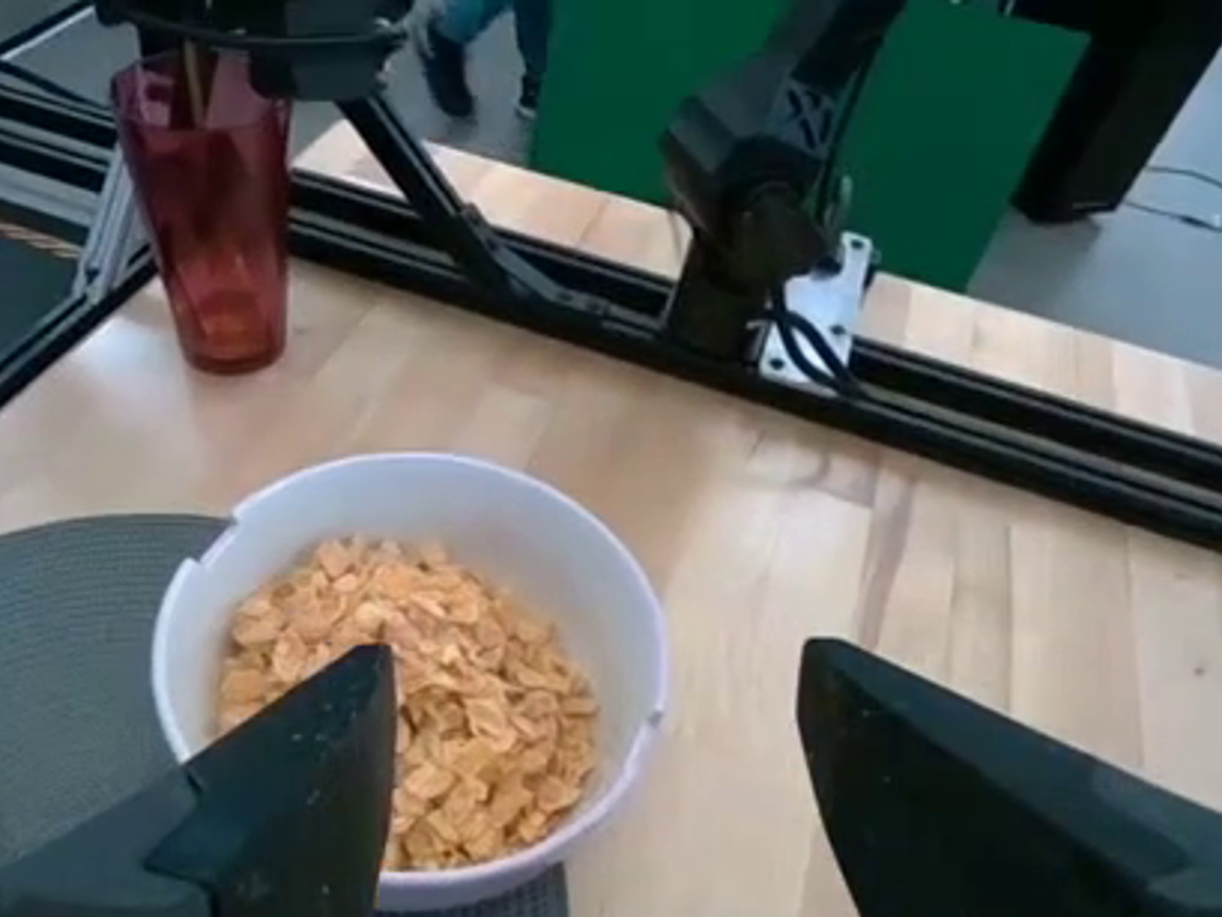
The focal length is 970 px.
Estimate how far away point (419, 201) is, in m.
0.610
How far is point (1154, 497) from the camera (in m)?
0.558
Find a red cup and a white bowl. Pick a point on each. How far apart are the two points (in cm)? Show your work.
Red cup: at (204, 147), depth: about 47.7 cm
White bowl: at (509, 524), depth: about 41.8 cm
Gap across the image: about 23.9 cm
Depth gap = 47.7 - 41.8 = 5.9 cm
Distance = sqrt(gap across the image^2 + depth gap^2) = sqrt(23.9^2 + 5.9^2) = 24.6 cm
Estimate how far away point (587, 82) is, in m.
1.662
